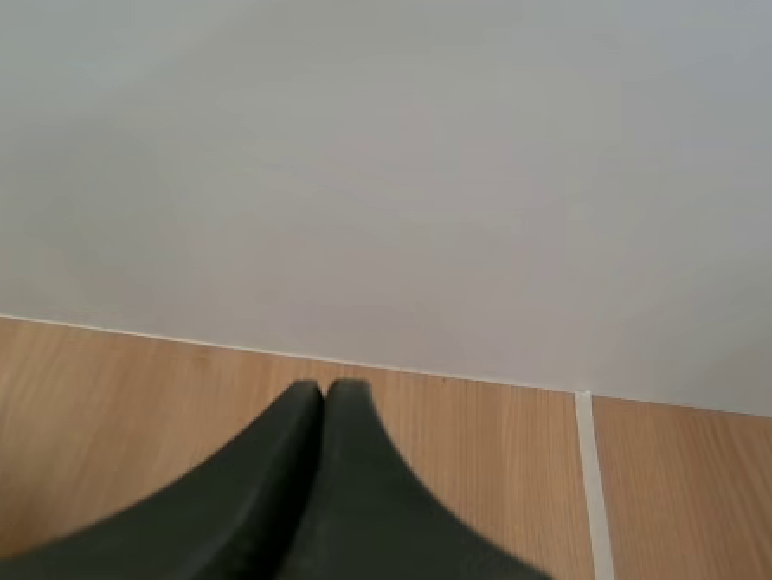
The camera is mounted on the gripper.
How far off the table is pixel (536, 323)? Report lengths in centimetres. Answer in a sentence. Its height is 7.2 cm.
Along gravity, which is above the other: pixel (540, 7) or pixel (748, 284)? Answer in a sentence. It's pixel (540, 7).
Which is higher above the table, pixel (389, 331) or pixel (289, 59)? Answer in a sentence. It's pixel (289, 59).
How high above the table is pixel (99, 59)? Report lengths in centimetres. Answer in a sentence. It's 23.4 cm up.
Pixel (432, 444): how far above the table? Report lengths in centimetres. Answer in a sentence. Its height is 0.0 cm.
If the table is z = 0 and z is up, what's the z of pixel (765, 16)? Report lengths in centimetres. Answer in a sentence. Its height is 29.9 cm.
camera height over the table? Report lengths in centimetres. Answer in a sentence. The camera is at 42.0 cm.
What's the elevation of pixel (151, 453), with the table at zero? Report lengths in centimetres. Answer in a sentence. It's 0.0 cm up.
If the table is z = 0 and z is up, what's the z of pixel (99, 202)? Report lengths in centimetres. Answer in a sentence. It's 13.3 cm up.
